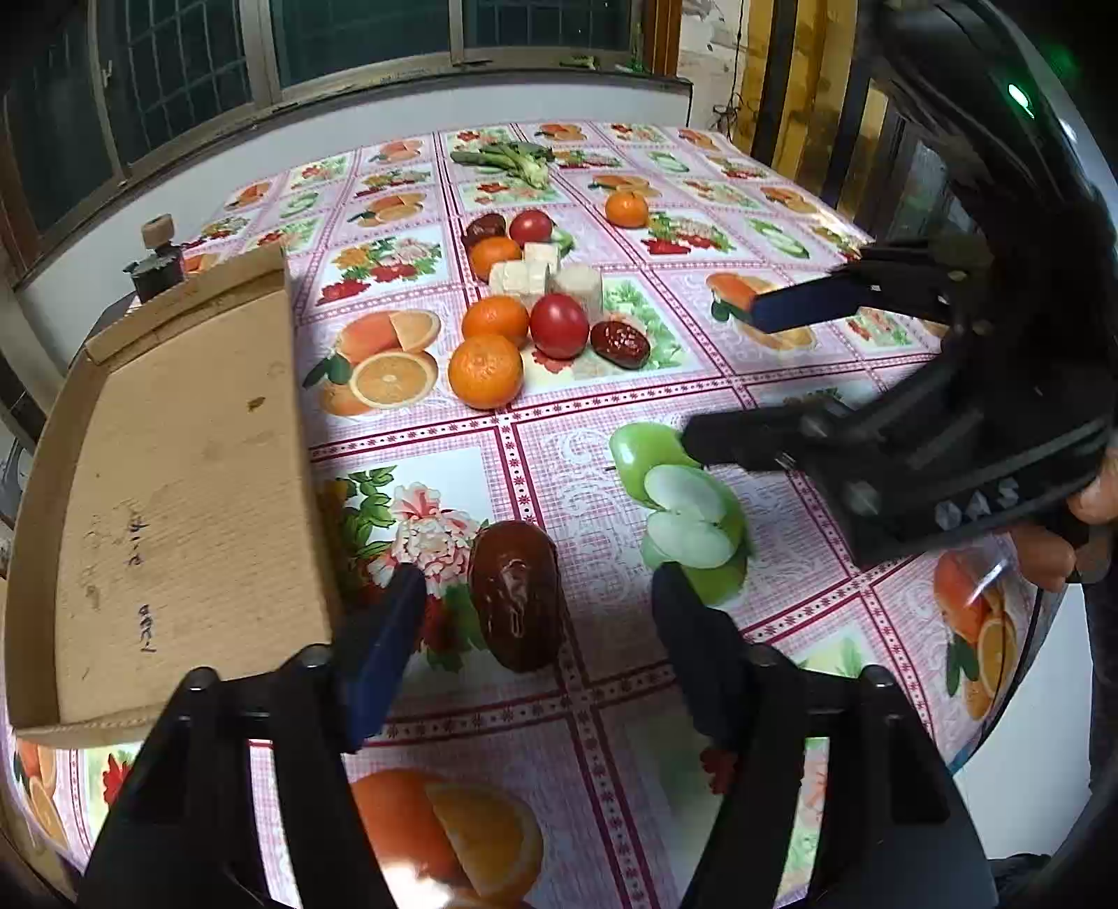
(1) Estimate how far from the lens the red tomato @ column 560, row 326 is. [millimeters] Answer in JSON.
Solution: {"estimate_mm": 200}
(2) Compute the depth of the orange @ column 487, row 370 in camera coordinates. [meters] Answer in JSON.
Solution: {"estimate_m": 0.18}
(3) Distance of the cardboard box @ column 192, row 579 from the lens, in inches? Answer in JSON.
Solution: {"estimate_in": 5}
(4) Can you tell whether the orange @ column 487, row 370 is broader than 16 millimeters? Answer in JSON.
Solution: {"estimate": true}
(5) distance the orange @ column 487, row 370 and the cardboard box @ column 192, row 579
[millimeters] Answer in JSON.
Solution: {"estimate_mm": 160}
